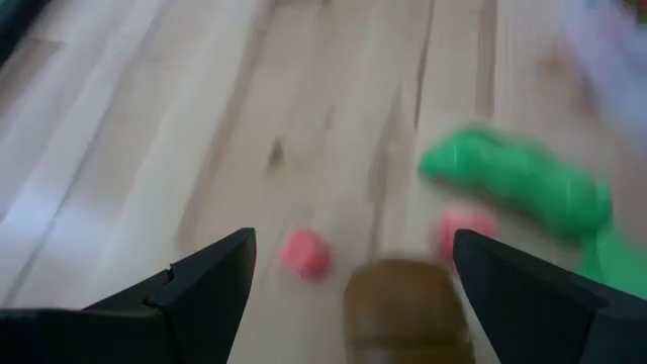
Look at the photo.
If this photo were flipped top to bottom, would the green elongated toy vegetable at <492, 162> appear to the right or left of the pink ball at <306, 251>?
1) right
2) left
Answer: 1
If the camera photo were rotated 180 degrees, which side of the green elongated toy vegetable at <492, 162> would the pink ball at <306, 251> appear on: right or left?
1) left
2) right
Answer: 2
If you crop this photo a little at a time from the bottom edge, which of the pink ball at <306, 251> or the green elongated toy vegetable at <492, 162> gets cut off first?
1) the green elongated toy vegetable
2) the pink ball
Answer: 2
